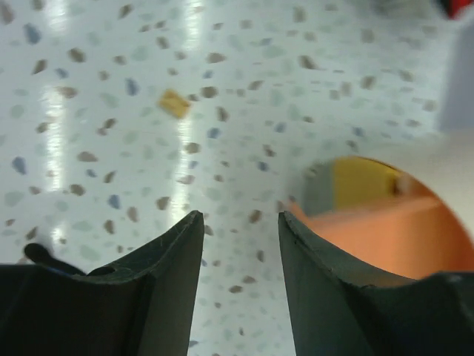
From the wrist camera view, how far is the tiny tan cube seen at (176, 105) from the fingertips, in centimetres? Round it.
23cm
